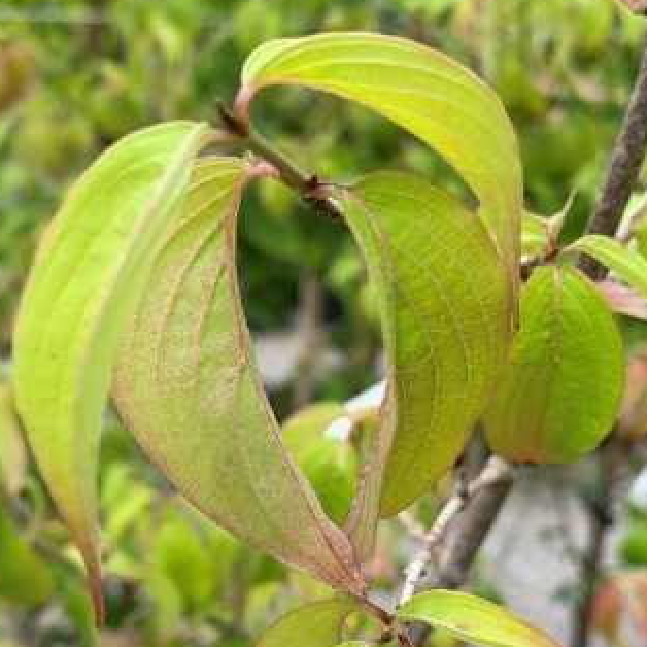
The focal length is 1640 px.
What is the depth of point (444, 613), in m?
0.286
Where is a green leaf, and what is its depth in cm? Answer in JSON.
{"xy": [93, 312], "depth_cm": 23.4}
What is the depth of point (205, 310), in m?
0.284
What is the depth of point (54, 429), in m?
0.236
